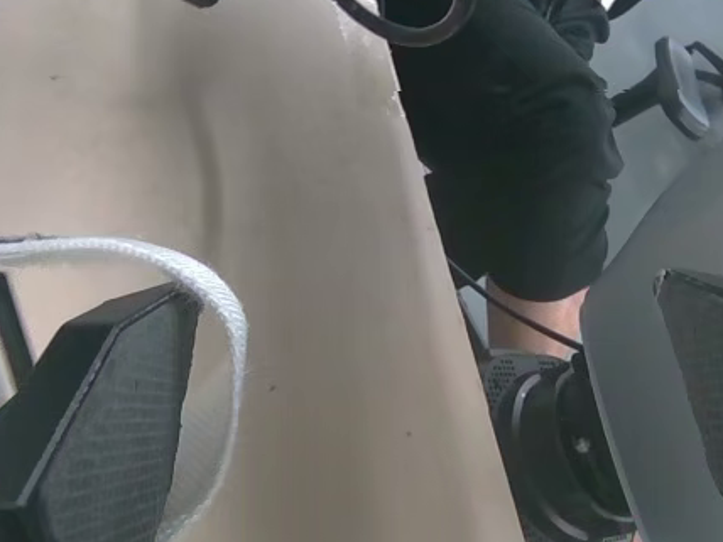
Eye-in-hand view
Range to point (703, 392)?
Maybe 88 millimetres.
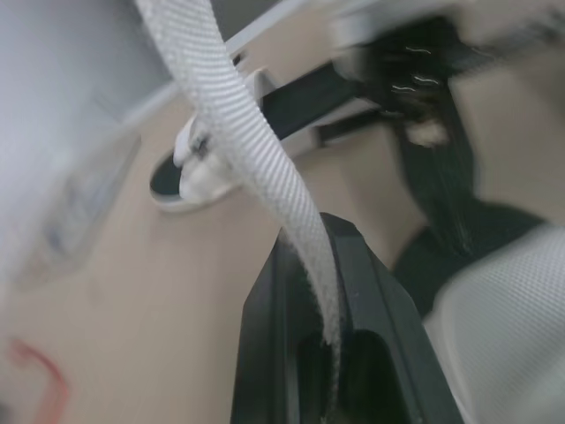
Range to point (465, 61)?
Maybe 143 millimetres.
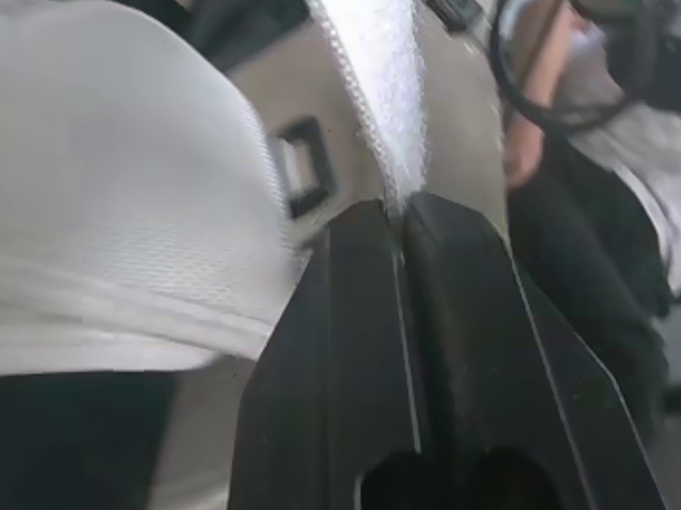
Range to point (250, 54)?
Maybe 214 millimetres.
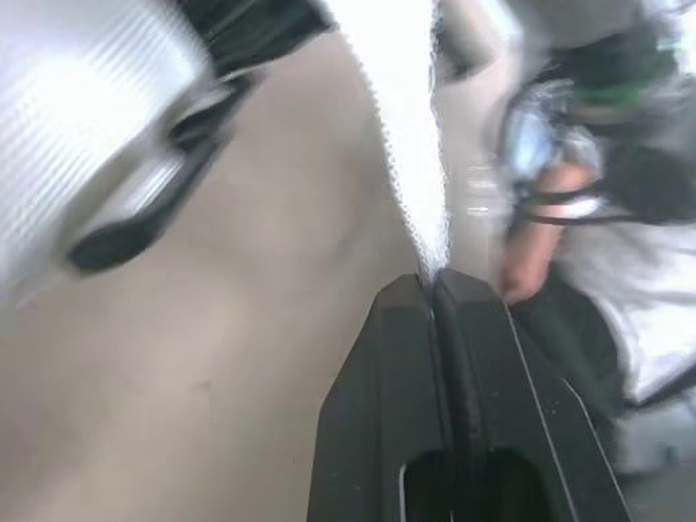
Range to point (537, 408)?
Maybe 59 millimetres.
